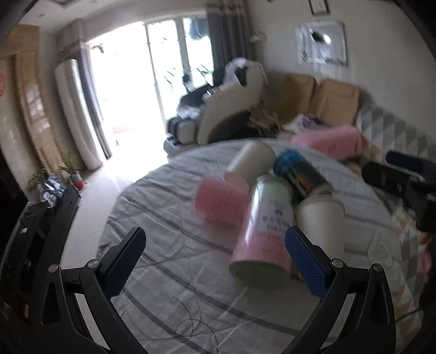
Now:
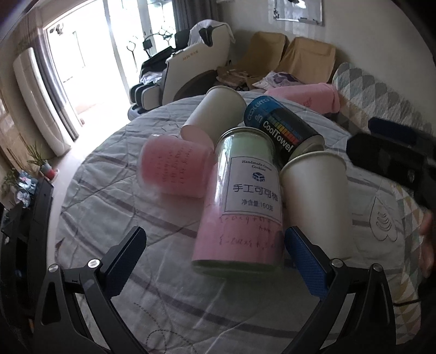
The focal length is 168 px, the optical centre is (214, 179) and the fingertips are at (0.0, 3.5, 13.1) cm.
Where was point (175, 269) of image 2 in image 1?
[211, 274]
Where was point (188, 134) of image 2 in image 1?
[231, 178]
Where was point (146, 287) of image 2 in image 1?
[186, 286]
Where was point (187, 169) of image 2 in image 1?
[229, 204]
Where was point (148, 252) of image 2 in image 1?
[191, 260]
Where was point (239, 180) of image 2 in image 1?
[266, 214]
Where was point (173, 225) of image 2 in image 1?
[213, 243]
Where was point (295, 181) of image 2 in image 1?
[304, 217]
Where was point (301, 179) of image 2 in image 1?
[309, 216]
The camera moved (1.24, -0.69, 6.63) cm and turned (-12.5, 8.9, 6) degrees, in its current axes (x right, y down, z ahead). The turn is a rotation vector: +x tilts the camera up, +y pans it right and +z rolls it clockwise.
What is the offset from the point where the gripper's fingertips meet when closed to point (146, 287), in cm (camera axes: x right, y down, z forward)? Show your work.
Match in image 1: (186, 286)
Lens distortion: too large to triangulate
Depth by eye ≈ 12.4 cm
Right of the camera ≈ -6.3 cm
Down from the camera ≈ 10.1 cm
Offset = (right, down, depth) - fingertips = (-6.3, 10.1, 12.4) - (0.0, 3.5, 13.1) = (-6.3, 6.6, -0.7) cm
Is that point where the fingertips would close? no
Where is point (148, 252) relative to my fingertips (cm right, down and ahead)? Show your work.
Match in image 1: (191, 260)
Lens distortion: large, but it mostly cancels out here
With the camera's turn undone = (191, 260) rotated by (12.5, -8.9, -6) degrees = (173, 223)
Shift in y = 223 - 252 = -29 px
Pixels from centre = 223 - 179 = 44 px
Depth = (focal length * move down - pixels from centre * move ahead) / shift = (168 * (-0.69) - 44 * 6.63) / (-29) = (-115.92 - 291.72) / (-29) = -407.64 / (-29) = 14.1 cm
Right of the camera ≈ -6.2 cm
Down from the camera ≈ 6.9 cm
Offset = (right, down, depth) - fingertips = (-6.2, 6.9, 14.1) - (0.0, 3.5, 13.1) = (-6.2, 3.4, 1.0) cm
Is that point where the fingertips would close? no
